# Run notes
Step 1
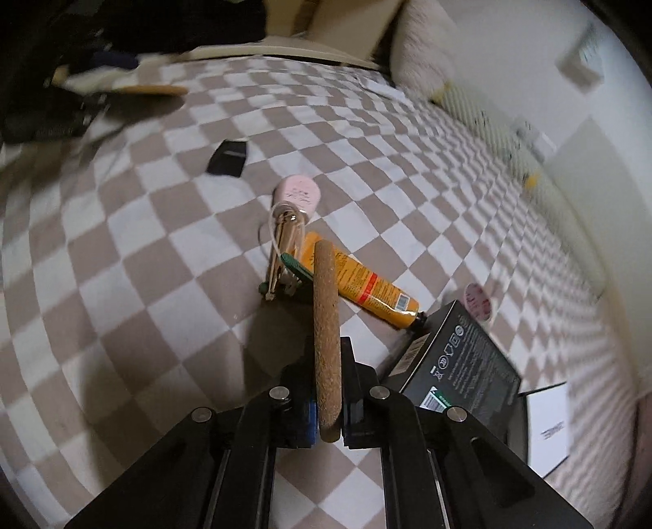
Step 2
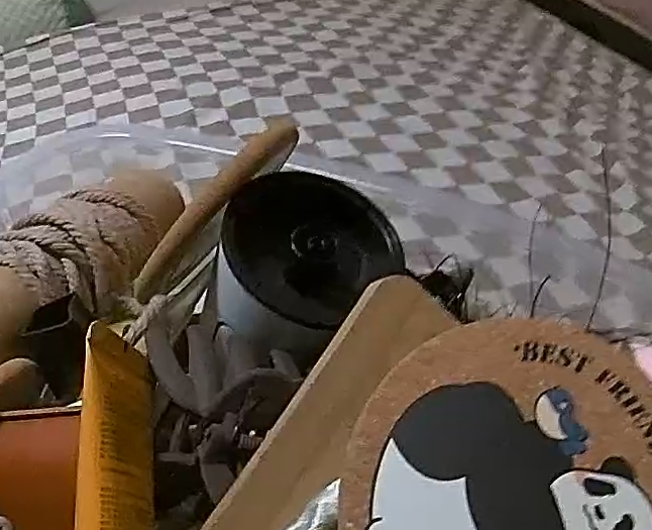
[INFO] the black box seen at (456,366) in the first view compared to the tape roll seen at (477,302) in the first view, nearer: The black box.
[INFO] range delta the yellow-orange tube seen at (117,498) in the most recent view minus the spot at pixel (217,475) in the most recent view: -3 cm.
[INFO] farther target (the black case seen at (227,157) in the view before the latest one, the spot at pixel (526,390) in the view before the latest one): The spot at pixel (526,390) in the view before the latest one.
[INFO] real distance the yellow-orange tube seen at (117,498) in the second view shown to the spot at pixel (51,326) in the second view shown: 9 cm.
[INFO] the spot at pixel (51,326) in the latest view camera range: 21 cm.
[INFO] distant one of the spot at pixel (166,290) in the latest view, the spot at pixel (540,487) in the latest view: The spot at pixel (166,290) in the latest view.
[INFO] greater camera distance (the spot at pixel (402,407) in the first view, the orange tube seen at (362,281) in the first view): The orange tube seen at (362,281) in the first view.
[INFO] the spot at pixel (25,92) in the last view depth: 79 cm.
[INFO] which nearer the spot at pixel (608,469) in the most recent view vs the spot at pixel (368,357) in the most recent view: The spot at pixel (608,469) in the most recent view.
